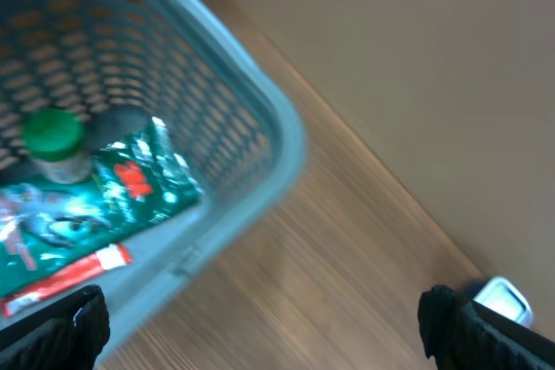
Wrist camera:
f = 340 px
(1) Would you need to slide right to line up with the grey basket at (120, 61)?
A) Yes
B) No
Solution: B
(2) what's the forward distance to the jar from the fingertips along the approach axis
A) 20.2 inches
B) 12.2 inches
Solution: B
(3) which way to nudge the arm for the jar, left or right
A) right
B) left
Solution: B
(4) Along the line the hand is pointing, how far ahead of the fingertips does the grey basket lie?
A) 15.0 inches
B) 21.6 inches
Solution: A
